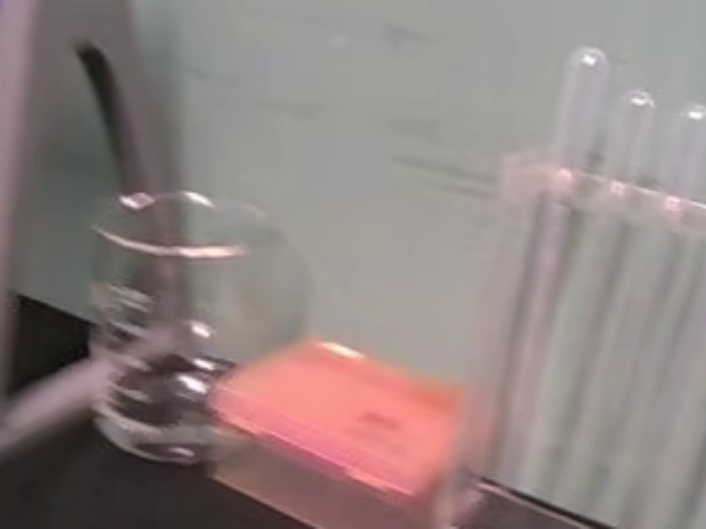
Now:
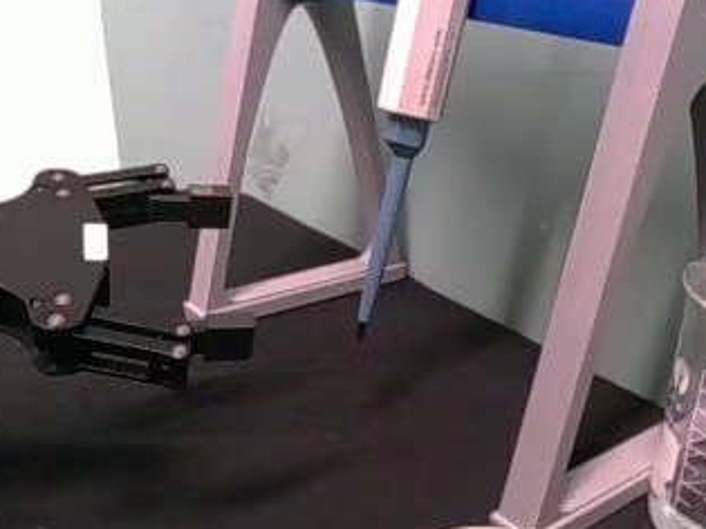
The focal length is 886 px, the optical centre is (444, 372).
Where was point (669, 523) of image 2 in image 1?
[115, 426]
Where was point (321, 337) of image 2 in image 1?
out of view
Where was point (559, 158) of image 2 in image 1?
hidden
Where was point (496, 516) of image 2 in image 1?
out of view
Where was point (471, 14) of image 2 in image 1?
out of view
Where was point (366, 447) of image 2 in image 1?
out of view
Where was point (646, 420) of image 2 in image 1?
hidden
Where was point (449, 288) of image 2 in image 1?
out of view
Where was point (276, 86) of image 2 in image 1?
out of view
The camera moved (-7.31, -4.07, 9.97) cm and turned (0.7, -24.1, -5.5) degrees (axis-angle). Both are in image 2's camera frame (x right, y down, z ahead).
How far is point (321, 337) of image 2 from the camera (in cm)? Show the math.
In image 1: out of view, so can't triangulate
Estimated depth ~ 56.0 cm
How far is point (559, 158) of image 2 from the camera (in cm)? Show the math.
In image 1: hidden, so can't triangulate
Estimated depth ~ 52.1 cm
